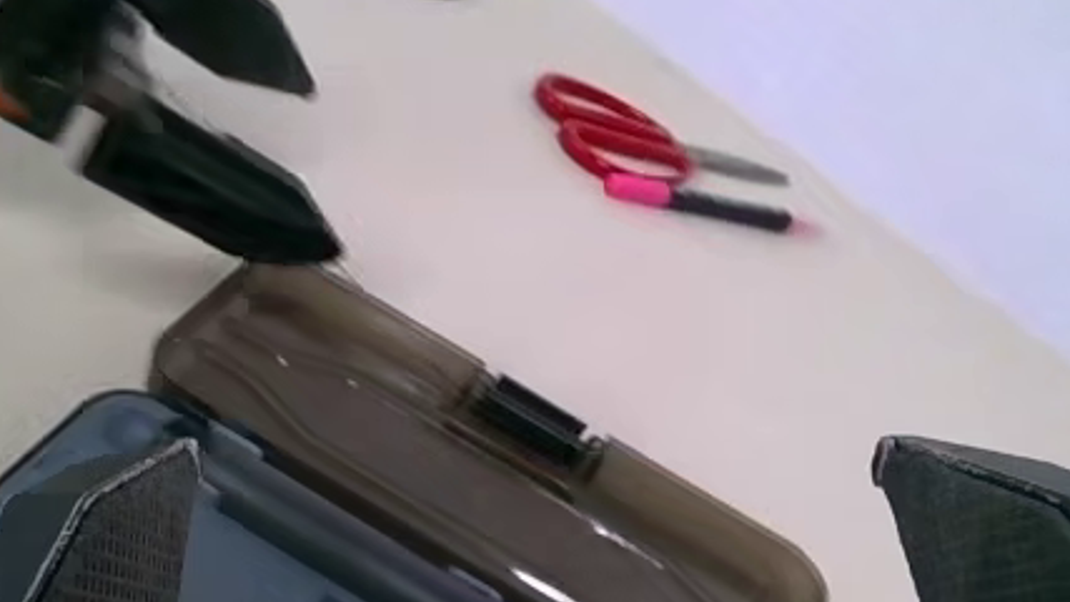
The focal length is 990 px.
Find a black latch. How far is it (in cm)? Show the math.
Position in the image: (522, 415)
Edge pixels: (482, 392), (586, 454)
Span in pixels = √((586 - 482)² + (454 - 392)²) = 121 px
True span ≈ 3.8 cm
Distance from the camera = focal length × true span / span in pixels = 990 × 3.8 / 121 = 31.1 cm
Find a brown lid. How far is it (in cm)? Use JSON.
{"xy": [622, 558], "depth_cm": 29.1}
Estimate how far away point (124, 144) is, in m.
0.23
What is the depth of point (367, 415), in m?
0.29
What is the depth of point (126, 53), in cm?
23.4
